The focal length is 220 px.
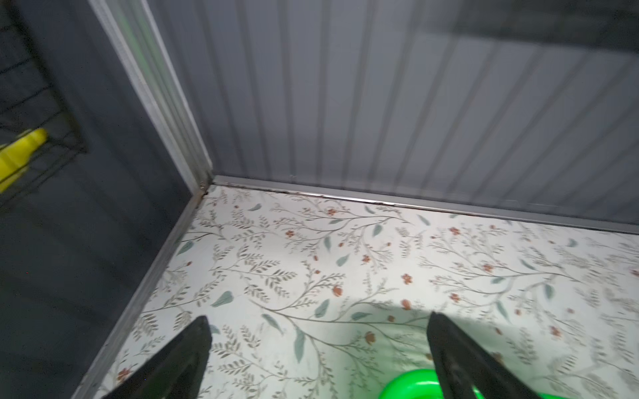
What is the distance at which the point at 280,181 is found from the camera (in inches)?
20.54

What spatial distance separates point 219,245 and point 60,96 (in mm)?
260

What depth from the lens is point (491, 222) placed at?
0.444m

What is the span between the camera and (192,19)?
0.314m

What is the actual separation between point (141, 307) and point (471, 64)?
576 mm

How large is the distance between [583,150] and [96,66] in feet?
2.434

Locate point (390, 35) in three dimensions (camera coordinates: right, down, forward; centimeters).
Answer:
(9.6, -20.6, 30.0)

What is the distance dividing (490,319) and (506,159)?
0.862ft

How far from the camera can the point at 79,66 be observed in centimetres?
26.7

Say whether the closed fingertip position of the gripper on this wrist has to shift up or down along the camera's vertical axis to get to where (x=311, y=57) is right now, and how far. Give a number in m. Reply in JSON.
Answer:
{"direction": "up", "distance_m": 0.247}

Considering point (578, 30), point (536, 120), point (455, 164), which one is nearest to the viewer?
point (578, 30)

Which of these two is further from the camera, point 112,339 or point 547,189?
point 547,189

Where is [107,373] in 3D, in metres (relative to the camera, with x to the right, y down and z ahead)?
(-0.265, 0.203, 0.280)

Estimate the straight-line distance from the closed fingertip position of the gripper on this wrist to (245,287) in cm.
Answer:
29.1

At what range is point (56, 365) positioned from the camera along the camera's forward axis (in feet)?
0.868

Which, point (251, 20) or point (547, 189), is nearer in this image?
point (251, 20)

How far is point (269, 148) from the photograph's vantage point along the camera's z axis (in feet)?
1.509

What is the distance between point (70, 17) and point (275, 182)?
344 mm

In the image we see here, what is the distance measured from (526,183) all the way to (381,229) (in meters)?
0.302

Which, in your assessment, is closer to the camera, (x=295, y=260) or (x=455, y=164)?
(x=295, y=260)

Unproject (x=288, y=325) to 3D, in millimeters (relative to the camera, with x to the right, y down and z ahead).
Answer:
(-45, 168, 319)

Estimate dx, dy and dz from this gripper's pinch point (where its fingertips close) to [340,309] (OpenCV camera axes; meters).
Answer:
(0.032, 0.103, 0.240)

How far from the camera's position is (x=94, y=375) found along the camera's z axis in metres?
0.279

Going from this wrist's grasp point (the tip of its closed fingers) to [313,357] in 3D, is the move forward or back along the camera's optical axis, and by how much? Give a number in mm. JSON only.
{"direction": "forward", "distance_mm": 202}

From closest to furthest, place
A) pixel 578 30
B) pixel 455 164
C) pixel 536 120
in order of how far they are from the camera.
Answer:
1. pixel 578 30
2. pixel 536 120
3. pixel 455 164

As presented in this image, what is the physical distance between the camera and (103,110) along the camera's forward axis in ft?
0.974

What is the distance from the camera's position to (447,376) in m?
0.083
